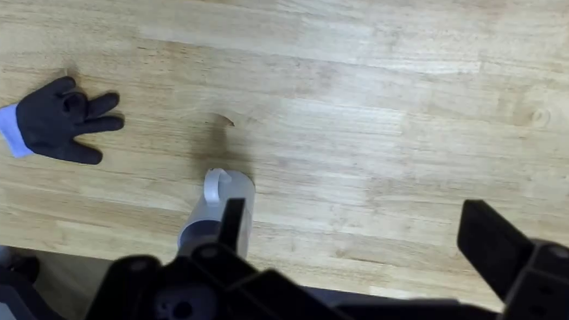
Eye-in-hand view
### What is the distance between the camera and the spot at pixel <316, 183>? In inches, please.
22.3 in.

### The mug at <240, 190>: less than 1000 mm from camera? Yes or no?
Yes.

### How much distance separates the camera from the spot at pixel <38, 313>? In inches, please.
58.5 in.

